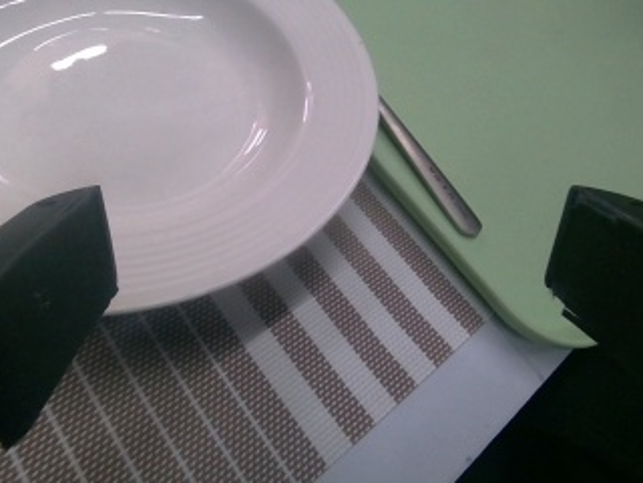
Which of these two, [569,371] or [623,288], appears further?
[569,371]

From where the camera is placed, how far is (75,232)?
0.236ft

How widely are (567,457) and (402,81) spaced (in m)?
0.196

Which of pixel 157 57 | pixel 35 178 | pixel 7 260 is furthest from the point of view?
pixel 157 57

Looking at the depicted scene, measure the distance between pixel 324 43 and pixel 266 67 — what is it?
0.030 meters

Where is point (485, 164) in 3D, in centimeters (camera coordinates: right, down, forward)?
(8.6, -4.1, 23.3)

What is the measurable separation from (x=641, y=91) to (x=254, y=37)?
10.61 inches

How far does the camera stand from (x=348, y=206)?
199mm

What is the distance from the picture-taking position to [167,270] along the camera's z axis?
0.433 feet

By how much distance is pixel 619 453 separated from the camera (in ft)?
0.575

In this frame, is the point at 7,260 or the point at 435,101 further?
the point at 435,101

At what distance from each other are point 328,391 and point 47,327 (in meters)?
0.109

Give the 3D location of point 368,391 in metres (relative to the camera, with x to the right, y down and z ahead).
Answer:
(0.017, 0.055, 0.161)

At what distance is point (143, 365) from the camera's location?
145mm

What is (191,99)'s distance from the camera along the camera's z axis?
19.8cm

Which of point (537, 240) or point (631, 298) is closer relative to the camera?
point (631, 298)

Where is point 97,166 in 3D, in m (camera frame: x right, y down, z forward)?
(-0.091, -0.030, 0.171)

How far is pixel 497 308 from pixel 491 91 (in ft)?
0.473

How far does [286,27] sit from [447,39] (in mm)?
123

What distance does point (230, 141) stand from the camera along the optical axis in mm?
192

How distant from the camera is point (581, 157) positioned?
25.6 cm

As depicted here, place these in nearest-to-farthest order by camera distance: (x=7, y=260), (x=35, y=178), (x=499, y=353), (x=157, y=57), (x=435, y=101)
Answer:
(x=7, y=260)
(x=35, y=178)
(x=499, y=353)
(x=157, y=57)
(x=435, y=101)

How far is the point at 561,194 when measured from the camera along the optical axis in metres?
0.237
